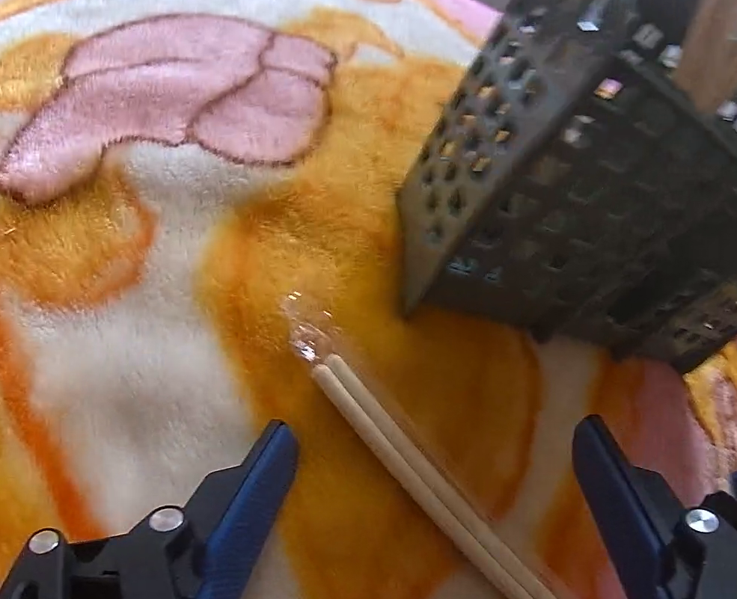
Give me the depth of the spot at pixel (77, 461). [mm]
About 93 mm

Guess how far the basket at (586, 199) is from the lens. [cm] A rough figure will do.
About 12 cm

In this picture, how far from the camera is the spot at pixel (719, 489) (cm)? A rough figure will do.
About 17 cm

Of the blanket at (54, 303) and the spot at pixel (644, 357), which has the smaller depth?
The blanket at (54, 303)

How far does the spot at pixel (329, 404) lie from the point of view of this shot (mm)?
About 129 mm

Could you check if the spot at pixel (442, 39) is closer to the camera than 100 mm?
No

